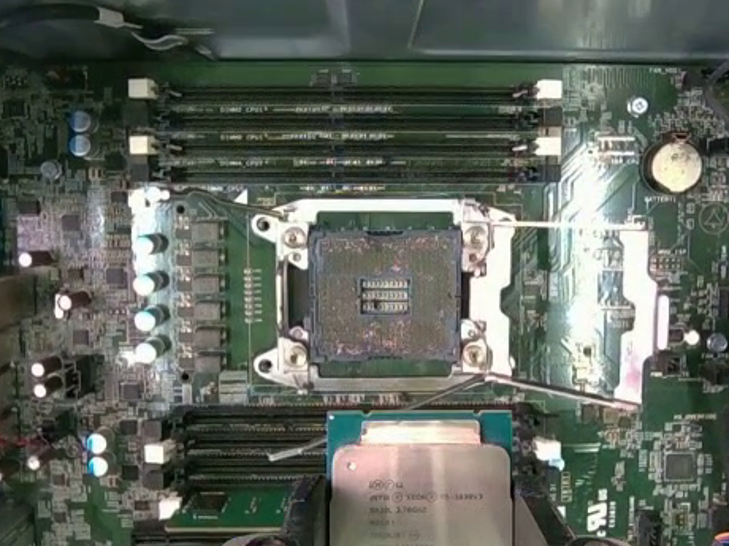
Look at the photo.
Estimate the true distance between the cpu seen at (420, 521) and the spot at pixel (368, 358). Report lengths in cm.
10.4 cm

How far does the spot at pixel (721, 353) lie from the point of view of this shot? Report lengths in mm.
251 mm

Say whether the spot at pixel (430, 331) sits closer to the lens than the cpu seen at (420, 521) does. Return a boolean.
False

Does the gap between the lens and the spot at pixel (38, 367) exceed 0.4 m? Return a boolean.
False

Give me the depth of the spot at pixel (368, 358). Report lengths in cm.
24.9 cm

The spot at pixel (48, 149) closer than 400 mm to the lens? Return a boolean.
True

